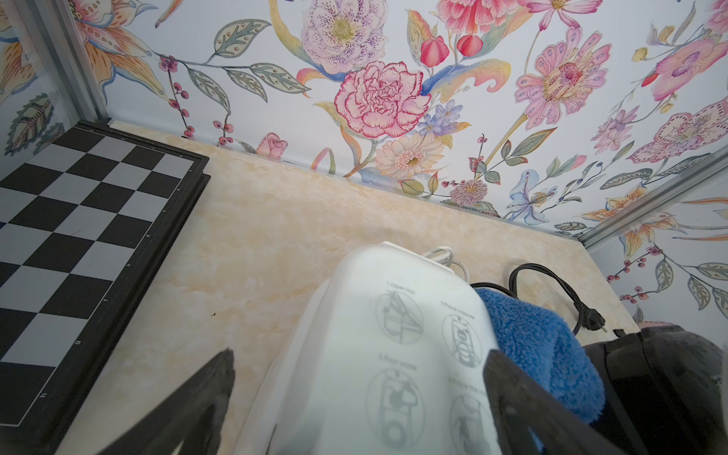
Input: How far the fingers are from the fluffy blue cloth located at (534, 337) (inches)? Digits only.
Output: 4
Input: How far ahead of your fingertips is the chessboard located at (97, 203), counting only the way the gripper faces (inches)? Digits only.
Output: 8
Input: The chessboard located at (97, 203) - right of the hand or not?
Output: No
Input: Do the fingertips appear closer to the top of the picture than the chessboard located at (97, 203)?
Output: No
